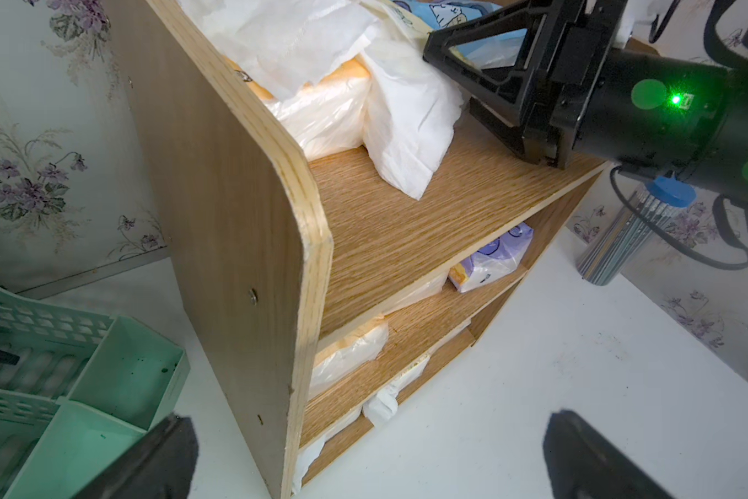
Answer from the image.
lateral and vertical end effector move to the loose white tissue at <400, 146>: 1.6 centimeters to the right and 2.5 centimeters up
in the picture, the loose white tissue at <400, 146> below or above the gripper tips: above
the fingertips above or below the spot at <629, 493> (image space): above
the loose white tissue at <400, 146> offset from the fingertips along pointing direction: 15.4 centimeters
